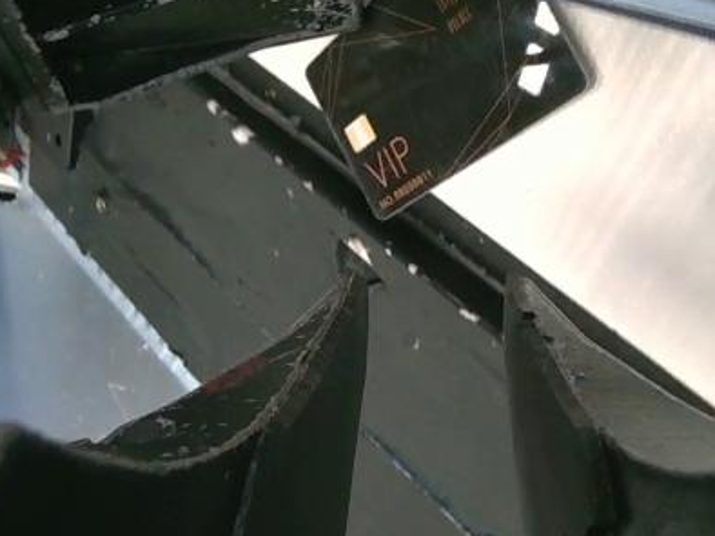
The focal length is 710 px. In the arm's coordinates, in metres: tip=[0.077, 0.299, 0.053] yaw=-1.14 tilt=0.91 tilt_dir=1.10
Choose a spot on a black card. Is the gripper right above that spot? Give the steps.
Black card: pixel (460, 55)
Spot straight below the gripper: (544, 249)
Gap right in the image ≈ -0.025 m
Gap up in the image ≈ 0.049 m
Image right, in the arm's axes = (cos(yaw), sin(yaw)) = (cos(-1.14), sin(-1.14)) = (0.418, -0.909)
Image up, in the arm's axes = (-sin(yaw), cos(yaw)) = (0.909, 0.418)
Move = gap right × image right + gap up × image up = -0.025 × (0.418, -0.909) + 0.049 × (0.909, 0.418) = (0.034, 0.043) m
New position = tip + move = (0.077, 0.299) + (0.034, 0.043) = (0.111, 0.342) m
Length of the move = √(0.034² + 0.043²) = 0.055 m
Lined up (within 0.02 m)? 0.055 ≥ 0.02, so no
